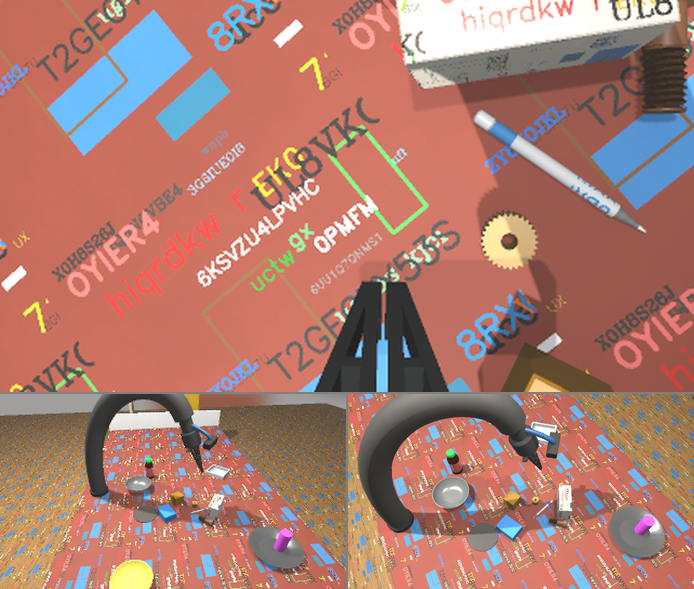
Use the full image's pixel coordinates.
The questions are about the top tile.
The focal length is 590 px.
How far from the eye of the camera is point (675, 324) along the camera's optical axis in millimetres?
277

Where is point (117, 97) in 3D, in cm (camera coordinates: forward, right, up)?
(33.3, -12.5, 5.4)

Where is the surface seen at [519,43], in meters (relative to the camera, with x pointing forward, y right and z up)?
(0.210, 0.064, 0.056)

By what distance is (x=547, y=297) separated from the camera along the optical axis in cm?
28.9

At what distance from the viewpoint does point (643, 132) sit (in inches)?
10.80

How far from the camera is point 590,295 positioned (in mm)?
285

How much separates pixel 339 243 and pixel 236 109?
9.0 cm

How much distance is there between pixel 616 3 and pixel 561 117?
8.7cm

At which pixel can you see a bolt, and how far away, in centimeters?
[672,52], 24.7 centimeters

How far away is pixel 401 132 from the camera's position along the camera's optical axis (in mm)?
300

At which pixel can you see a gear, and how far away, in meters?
[513,250], 0.272 meters

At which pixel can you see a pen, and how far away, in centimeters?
(554,168), 27.8 centimeters

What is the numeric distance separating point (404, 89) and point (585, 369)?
167 mm

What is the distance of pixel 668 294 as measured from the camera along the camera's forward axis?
0.277 m

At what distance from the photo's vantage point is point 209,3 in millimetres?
318

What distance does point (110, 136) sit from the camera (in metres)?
0.335
